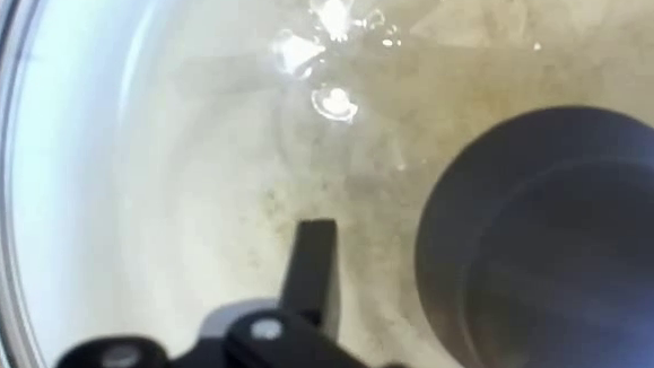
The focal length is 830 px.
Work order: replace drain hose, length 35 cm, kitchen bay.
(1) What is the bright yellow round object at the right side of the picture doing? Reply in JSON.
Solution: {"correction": "The round object at the right is dark grey or black, not bright yellow.", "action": "It is not visibly doing anything; it is just partly in view."}
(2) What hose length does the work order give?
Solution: The work order gives a hose length of 35 cm.
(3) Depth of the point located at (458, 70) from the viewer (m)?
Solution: 0.259 meters
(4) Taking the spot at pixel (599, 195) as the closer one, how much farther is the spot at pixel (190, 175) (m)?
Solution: 0.117 meters
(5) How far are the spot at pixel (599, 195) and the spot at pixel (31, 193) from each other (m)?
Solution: 0.137 meters
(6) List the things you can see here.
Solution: Dark round object, black gripper parts, shiny pale surface, curved rim
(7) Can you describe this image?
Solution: A blurry close-up shows black gripper parts and a dark round object over a pale, shiny, stained surface with a curved rim at the left.
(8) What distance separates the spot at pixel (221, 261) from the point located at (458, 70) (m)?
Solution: 0.099 meters
